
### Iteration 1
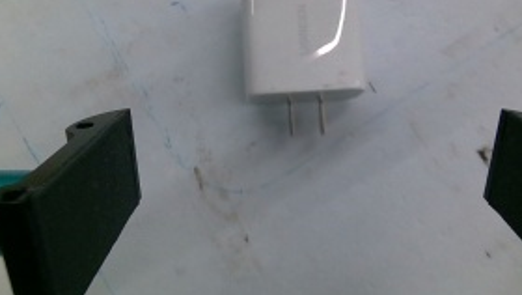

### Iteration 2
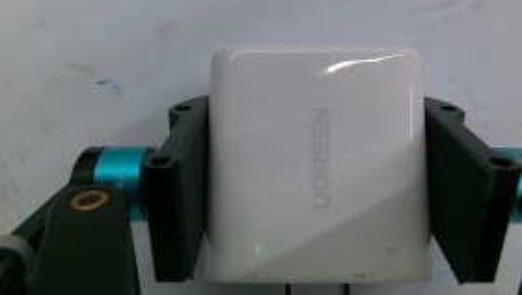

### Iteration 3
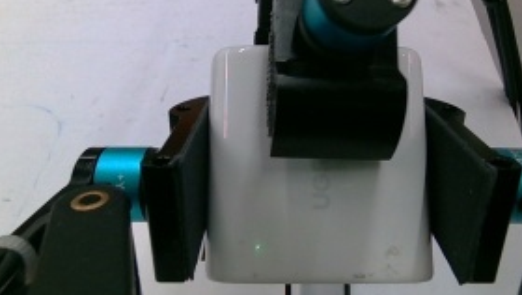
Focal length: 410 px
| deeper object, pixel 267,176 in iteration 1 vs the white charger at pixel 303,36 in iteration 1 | Pixel 267,176 in iteration 1. |

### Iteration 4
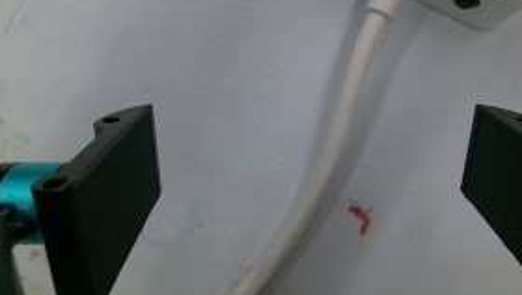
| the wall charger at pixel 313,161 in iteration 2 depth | 0.08m. |
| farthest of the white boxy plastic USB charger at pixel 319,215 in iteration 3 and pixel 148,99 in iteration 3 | Pixel 148,99 in iteration 3. |
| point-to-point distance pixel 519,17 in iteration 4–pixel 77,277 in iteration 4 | 0.16m. |
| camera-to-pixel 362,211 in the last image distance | 0.15m. |
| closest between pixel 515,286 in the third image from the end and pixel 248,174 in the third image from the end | Pixel 248,174 in the third image from the end. |
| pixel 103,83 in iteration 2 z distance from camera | 0.12m. |
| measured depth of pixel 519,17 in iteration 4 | 0.15m. |
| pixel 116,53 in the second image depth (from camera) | 0.12m. |
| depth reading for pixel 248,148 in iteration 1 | 0.18m. |
